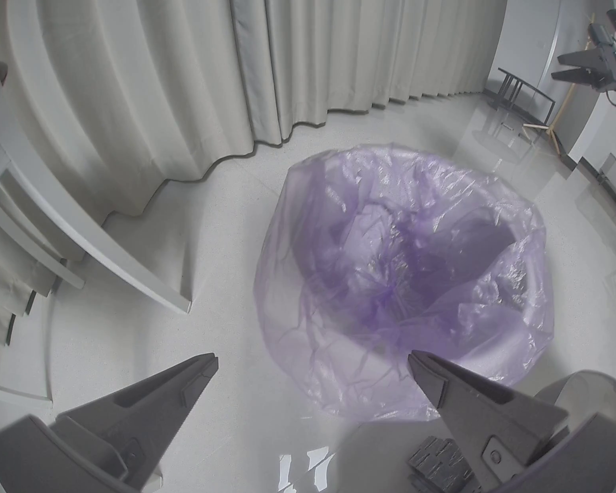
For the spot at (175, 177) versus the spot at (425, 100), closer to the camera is the spot at (175, 177).
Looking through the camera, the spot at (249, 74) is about 45.2 centimeters away.
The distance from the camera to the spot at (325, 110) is 69.0 centimeters.
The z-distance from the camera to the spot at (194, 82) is 39.6 centimeters.
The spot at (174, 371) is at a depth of 6.3 centimeters.
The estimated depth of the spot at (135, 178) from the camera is 44.0 centimeters.
